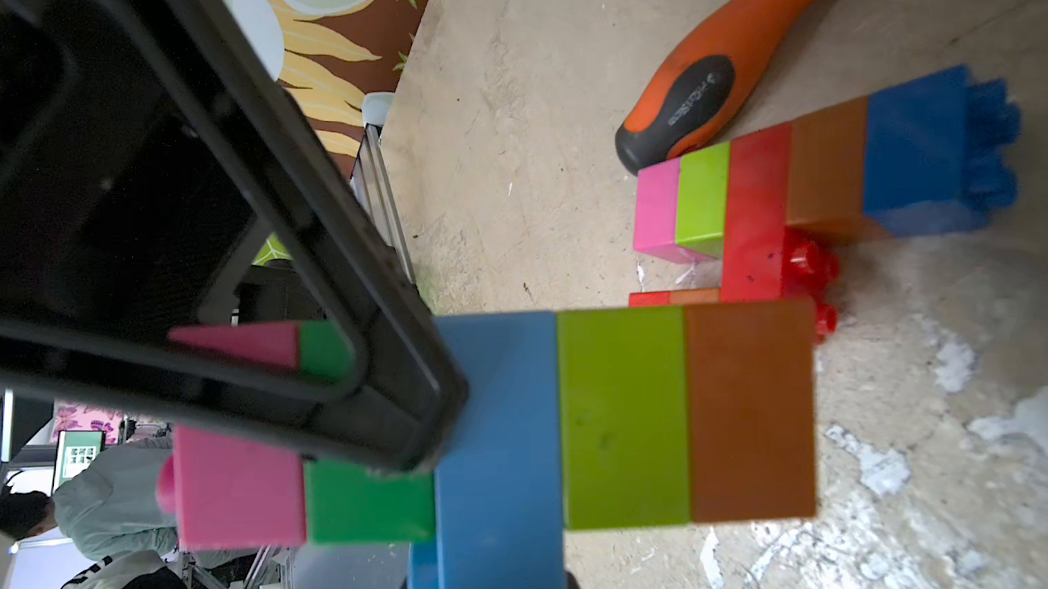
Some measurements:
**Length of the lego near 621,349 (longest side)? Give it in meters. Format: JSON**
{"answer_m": 0.031}

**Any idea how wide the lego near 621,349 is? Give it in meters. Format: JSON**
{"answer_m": 0.019}

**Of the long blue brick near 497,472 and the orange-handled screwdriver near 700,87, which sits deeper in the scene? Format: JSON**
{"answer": "orange-handled screwdriver"}

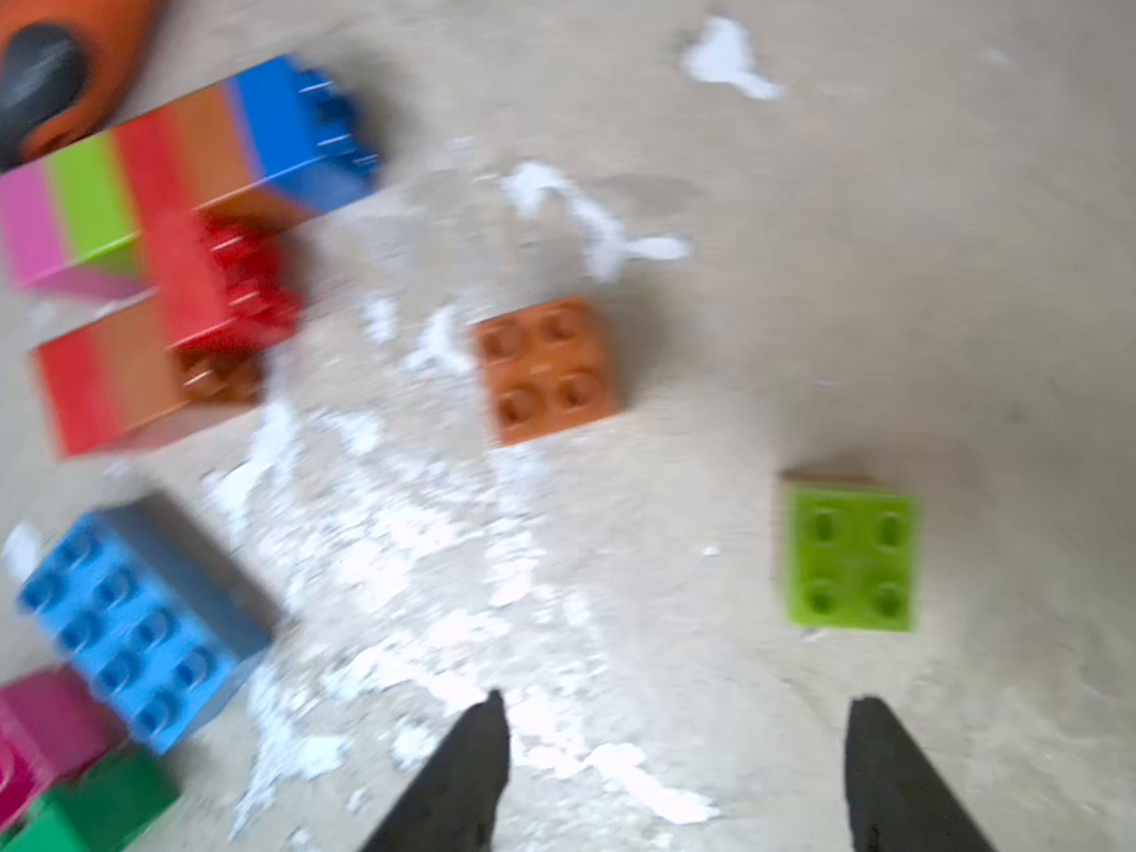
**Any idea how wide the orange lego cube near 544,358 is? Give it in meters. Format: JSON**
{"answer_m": 0.033}

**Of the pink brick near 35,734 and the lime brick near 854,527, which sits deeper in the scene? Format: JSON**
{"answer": "pink brick"}

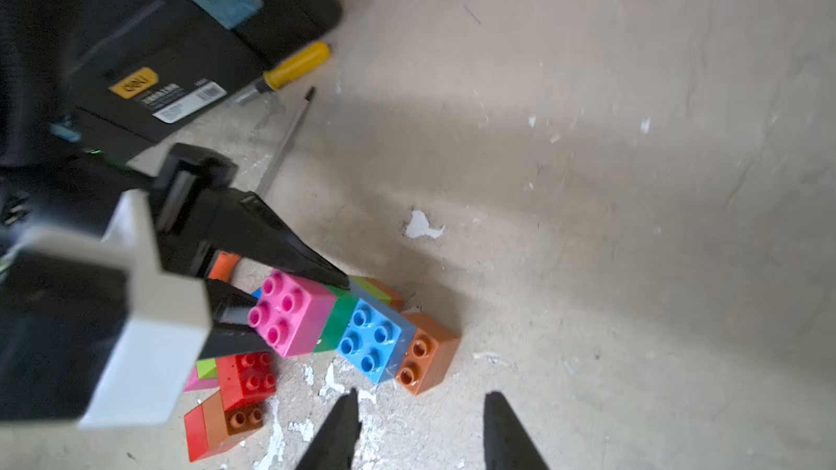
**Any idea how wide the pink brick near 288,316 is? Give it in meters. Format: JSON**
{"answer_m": 0.036}

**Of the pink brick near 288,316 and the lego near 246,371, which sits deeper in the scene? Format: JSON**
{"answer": "lego"}

